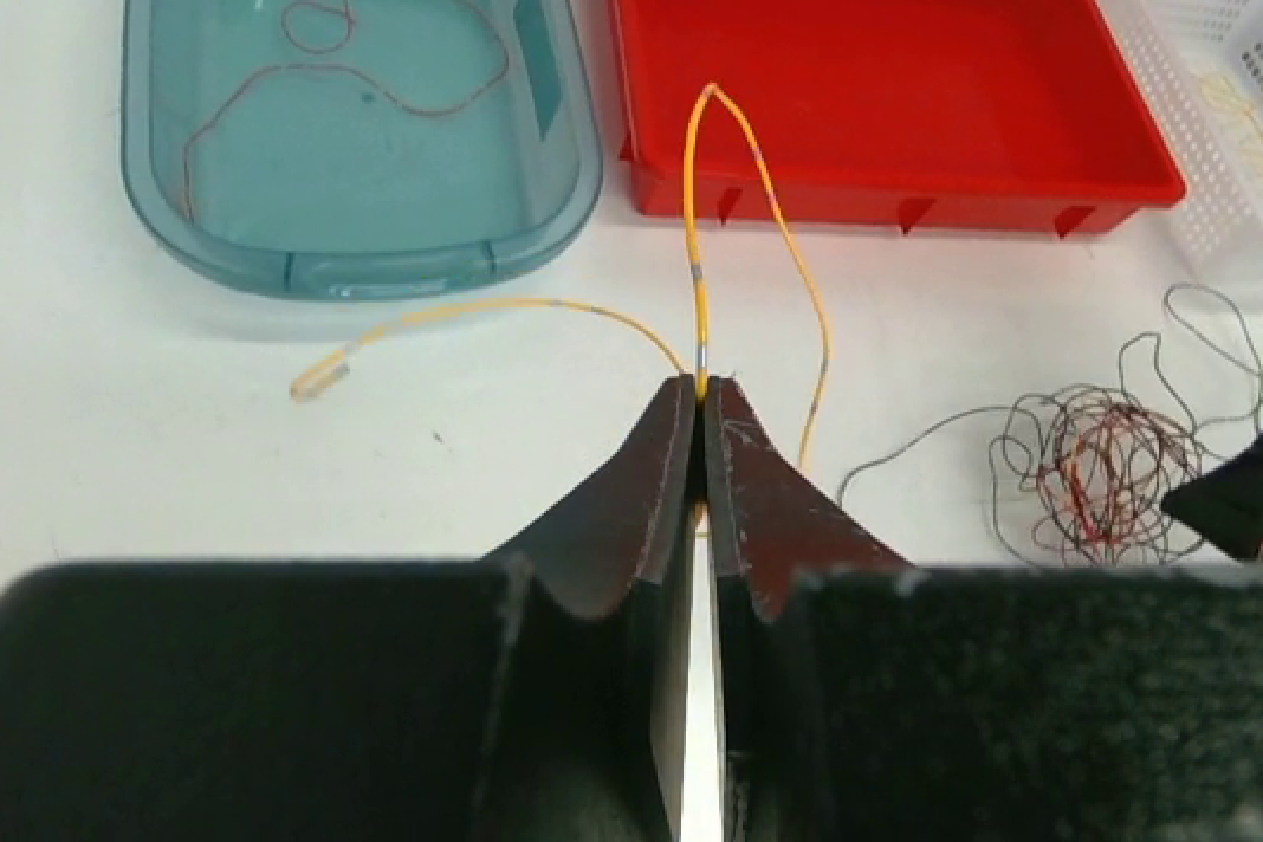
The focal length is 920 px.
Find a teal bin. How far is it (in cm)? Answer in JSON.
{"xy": [360, 119], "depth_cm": 61.9}
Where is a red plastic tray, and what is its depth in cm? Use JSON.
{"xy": [928, 74], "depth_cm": 78.5}
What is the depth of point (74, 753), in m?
0.028
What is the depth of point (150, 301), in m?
0.528
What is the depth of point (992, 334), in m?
0.671
